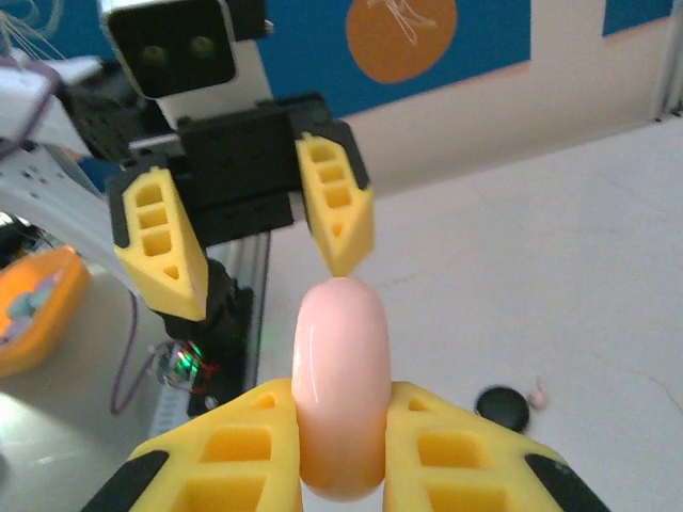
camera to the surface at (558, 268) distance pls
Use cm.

I'd estimate 50.9 cm.

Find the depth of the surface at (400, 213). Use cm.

That's 67.5 cm.

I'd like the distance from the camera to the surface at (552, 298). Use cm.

Around 48.1 cm.

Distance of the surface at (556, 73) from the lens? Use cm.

The camera is 66.9 cm from the surface at (556, 73).

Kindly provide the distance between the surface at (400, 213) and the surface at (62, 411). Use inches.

I get 22.3 in.

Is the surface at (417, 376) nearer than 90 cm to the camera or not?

yes

